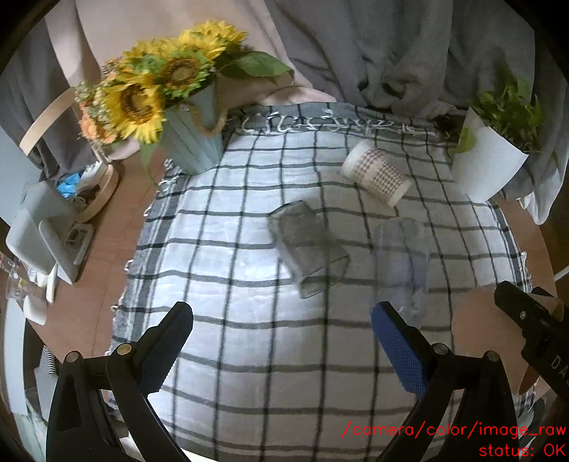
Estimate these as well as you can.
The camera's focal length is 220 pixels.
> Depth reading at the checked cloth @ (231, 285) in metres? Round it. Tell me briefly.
0.27 m.
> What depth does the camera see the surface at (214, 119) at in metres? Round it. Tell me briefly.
Roughly 0.31 m from the viewpoint.
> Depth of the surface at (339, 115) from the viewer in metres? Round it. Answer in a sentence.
I'd estimate 0.39 m.
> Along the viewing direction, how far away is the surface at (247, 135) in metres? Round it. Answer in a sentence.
The camera is 0.42 m from the surface at (247, 135).
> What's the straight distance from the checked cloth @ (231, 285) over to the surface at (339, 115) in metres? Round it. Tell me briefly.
About 0.39 m, straight-line.
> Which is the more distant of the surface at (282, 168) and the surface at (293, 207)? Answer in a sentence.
The surface at (282, 168) is the more distant one.
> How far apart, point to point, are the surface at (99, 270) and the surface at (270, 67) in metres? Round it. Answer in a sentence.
The distance is about 0.47 m.
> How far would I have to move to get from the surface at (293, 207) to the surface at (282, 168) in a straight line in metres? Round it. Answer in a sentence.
I'd say 0.15 m.
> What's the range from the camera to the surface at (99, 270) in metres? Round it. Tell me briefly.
Depth: 0.30 m.
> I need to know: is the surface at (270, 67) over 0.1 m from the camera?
Yes.
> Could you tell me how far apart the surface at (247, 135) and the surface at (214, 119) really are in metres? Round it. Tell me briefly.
Around 0.12 m, point to point.
